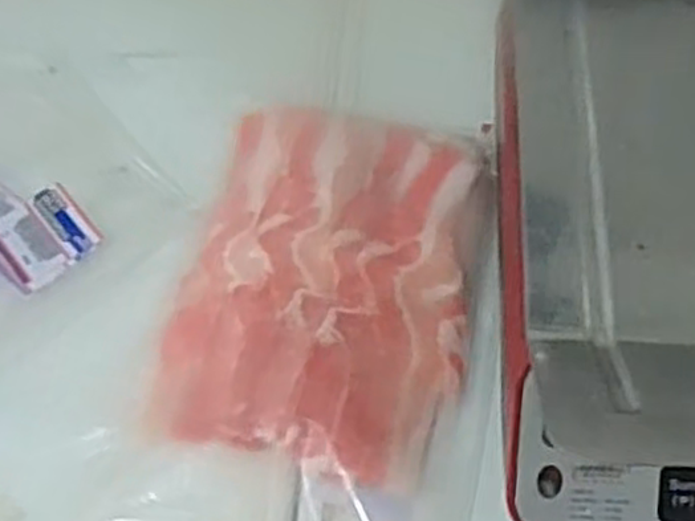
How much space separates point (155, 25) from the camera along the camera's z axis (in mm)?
611

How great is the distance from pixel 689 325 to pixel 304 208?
22.2 centimetres

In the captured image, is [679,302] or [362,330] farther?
[362,330]

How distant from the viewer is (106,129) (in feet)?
1.904

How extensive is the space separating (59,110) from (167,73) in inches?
2.82

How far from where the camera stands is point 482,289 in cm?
50.5

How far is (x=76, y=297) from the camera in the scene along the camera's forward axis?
1.709ft

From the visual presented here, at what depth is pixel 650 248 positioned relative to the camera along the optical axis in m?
0.416

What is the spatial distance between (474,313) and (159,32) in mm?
284

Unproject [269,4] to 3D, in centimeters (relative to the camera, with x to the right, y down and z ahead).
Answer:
(-5.2, -17.3, 62.2)

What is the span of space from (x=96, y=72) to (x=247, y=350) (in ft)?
0.779

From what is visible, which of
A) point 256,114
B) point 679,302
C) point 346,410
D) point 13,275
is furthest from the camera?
point 256,114

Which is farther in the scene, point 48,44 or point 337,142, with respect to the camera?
point 48,44

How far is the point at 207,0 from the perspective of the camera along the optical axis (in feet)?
2.020

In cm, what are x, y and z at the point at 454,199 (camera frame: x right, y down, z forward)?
(6.2, -3.5, 53.1)

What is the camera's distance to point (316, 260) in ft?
1.637

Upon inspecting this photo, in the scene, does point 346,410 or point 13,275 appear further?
point 13,275

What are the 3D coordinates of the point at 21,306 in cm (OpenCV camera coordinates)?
(-17.8, 2.5, 51.5)

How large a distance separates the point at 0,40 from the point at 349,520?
39.8 centimetres

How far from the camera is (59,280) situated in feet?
1.717

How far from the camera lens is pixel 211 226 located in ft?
1.745

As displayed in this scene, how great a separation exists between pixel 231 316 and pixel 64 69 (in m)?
0.230

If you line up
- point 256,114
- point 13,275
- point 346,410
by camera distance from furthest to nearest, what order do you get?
point 256,114
point 13,275
point 346,410
